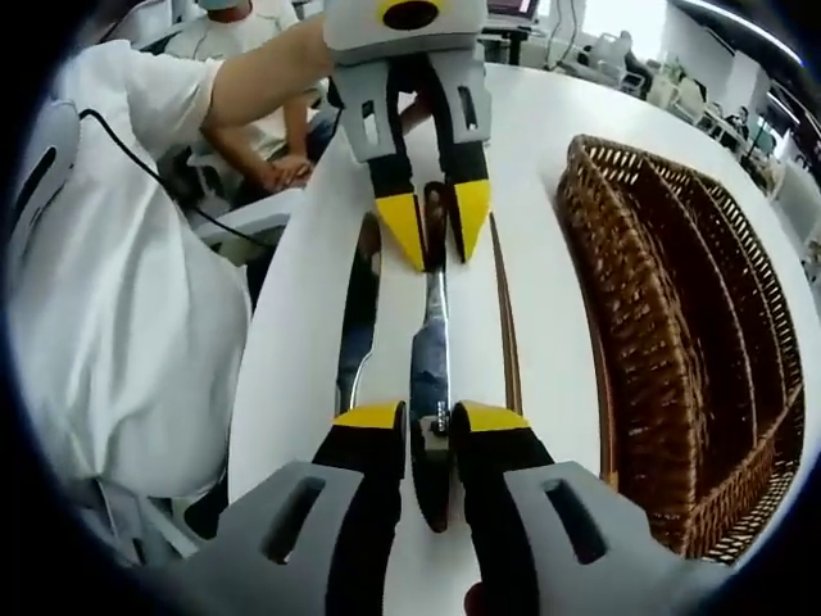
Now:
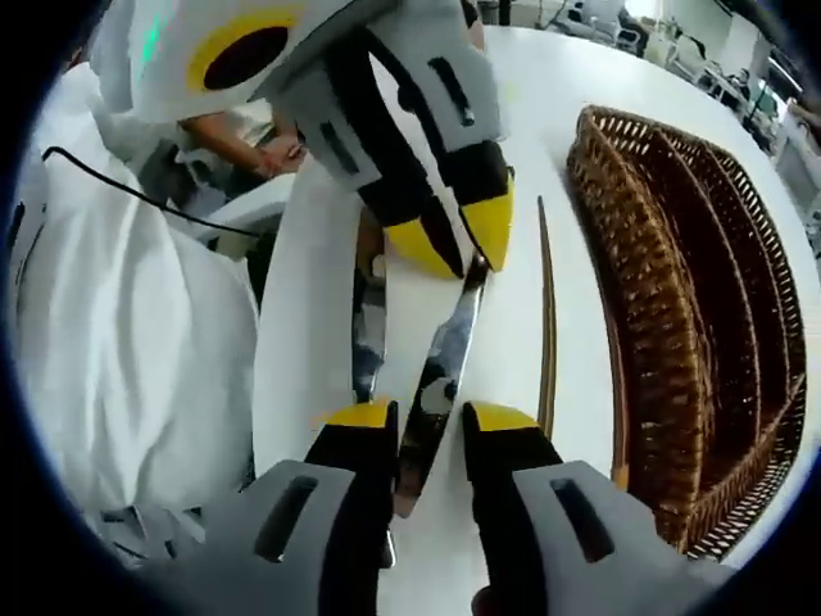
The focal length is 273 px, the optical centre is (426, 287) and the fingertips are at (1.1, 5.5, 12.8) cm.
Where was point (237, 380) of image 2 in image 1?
[221, 378]
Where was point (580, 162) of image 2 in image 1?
[569, 186]
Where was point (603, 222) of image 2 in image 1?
[589, 240]
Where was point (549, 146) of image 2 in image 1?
[542, 175]
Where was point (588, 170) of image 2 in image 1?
[576, 193]
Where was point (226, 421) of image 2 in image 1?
[204, 419]
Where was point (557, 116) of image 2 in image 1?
[552, 148]
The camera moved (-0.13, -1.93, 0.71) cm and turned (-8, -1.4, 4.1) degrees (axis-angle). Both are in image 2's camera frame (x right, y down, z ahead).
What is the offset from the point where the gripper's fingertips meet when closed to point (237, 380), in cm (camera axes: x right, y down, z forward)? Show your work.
In image 1: (221, 378)
Lens distortion: too large to triangulate
Depth ≈ 21.6 cm
Right of the camera ≈ -19.1 cm
Down from the camera ≈ 9.5 cm
Offset = (right, down, depth) - fingertips = (-19.1, 9.5, 21.6) - (1.1, 5.5, 12.8) = (-20.2, 4.0, 8.8) cm
If I closed now, would that point be between the fingertips? no
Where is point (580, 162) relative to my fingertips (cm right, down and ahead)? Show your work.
In image 1: (569, 186)
Lens distortion: too large to triangulate
Depth ≈ 14.9 cm
Right of the camera ≈ 10.4 cm
Down from the camera ≈ -8.4 cm
Offset = (right, down, depth) - fingertips = (10.4, -8.4, 14.9) - (1.1, 5.5, 12.8) = (9.3, -13.9, 2.1) cm
If I closed now, would that point be between the fingertips? no
